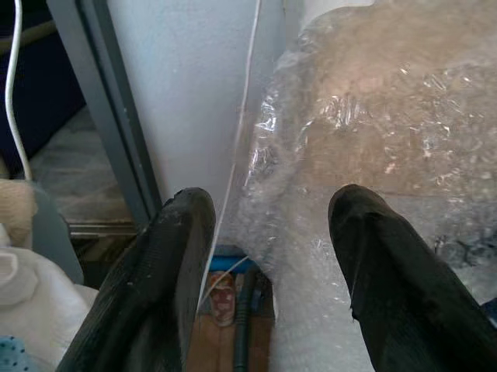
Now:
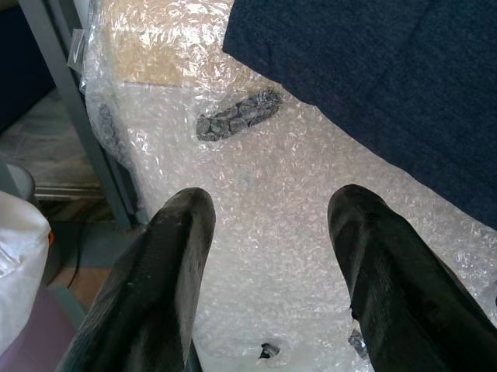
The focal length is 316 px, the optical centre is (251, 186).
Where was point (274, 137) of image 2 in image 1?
out of view
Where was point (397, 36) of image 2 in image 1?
out of view
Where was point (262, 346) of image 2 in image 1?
out of view
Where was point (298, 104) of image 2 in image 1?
out of view
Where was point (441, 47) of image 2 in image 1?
out of view
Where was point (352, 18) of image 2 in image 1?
out of view
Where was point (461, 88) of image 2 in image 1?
out of view
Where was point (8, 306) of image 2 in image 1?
out of view
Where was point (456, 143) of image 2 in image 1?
out of view
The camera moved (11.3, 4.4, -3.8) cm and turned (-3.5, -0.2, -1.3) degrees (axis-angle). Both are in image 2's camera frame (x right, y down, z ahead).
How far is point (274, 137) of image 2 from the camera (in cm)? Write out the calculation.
In image 1: out of view, so can't triangulate
Estimated depth ≈ 18.8 cm
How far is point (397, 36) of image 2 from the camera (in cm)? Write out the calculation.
In image 1: out of view, so can't triangulate
Estimated depth ≈ 14.2 cm
